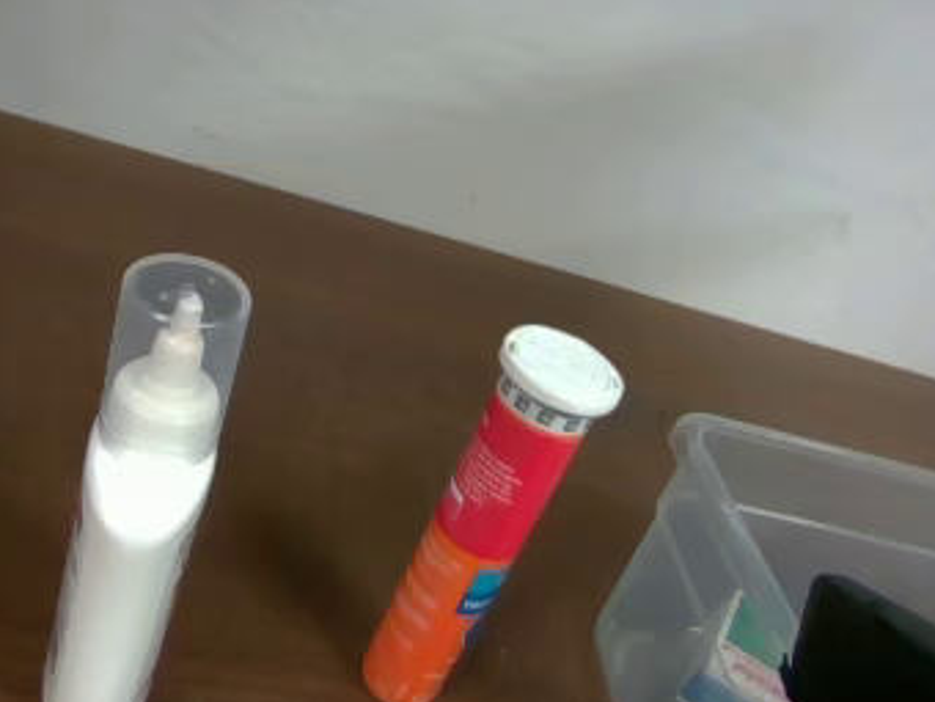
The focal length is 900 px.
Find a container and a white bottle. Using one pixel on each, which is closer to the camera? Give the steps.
Container: at (787, 507), depth ≈ 32.7 cm
White bottle: at (188, 301), depth ≈ 20.1 cm
Compare the depths: 20.1 < 32.7
Closer to the camera: white bottle
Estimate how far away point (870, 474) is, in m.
0.323
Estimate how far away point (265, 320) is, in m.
0.472
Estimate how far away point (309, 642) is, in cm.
30.7
